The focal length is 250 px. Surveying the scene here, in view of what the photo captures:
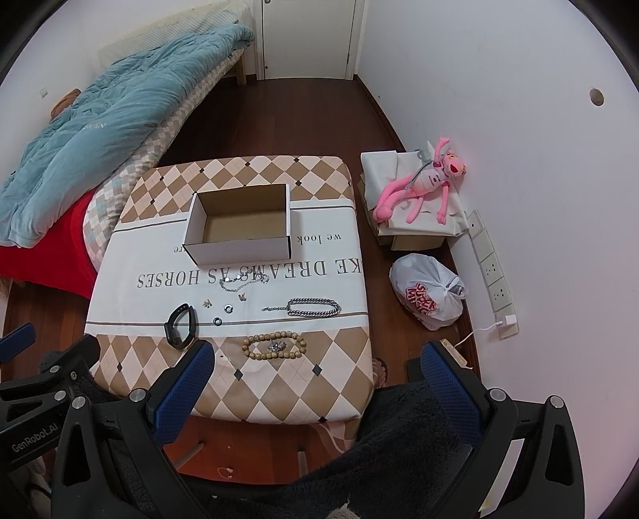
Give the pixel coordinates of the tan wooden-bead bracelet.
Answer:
(274,346)

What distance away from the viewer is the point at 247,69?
1.684m

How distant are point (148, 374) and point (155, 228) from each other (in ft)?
1.013

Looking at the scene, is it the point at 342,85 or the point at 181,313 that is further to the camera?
the point at 342,85

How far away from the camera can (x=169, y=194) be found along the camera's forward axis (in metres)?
0.498

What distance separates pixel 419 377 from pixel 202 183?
88.0 centimetres

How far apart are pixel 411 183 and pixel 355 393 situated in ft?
2.580

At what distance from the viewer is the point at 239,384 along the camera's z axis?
33.5 centimetres

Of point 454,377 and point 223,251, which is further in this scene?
point 223,251

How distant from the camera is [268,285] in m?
0.412

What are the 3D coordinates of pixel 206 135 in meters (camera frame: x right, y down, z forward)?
(-0.732, -0.897, 1.324)

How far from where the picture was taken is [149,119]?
1.758 ft

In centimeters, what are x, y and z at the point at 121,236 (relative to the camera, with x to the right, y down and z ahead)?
(-46.1, -8.3, 43.9)

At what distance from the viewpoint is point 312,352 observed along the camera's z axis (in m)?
0.366

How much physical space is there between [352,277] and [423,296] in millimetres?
396

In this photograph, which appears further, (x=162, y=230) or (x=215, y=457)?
(x=215, y=457)

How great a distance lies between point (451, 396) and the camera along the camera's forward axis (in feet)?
0.248

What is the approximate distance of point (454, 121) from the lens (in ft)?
2.363
